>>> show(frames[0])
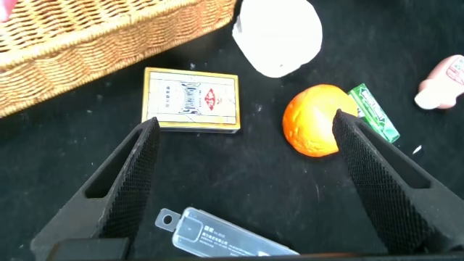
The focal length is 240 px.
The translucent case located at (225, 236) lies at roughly 213 millimetres from the camera.
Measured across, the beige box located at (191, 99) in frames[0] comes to 63 millimetres.
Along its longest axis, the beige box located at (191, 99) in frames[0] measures 95 millimetres.
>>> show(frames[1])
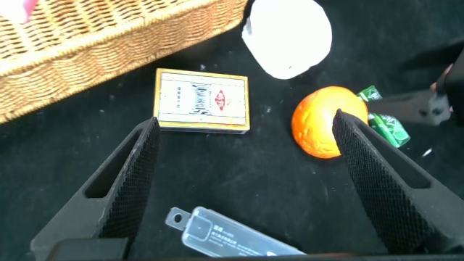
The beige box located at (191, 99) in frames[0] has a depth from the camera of 235 millimetres.
